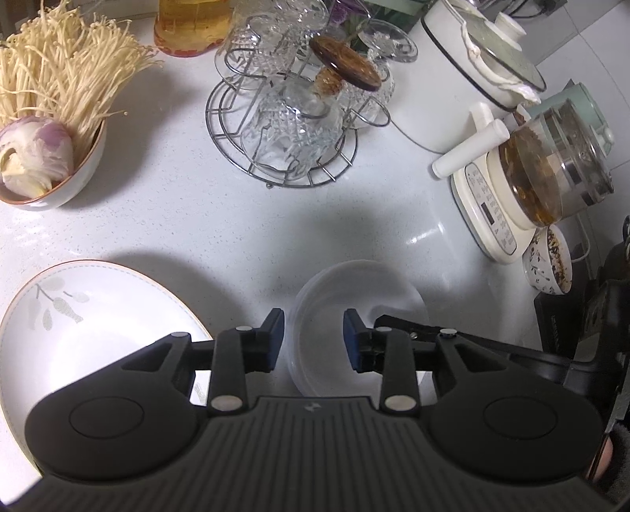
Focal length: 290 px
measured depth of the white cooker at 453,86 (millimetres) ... 266
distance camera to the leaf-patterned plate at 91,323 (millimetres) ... 169
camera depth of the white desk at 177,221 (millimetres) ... 227
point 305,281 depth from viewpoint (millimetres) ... 258
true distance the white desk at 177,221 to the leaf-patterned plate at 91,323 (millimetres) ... 111
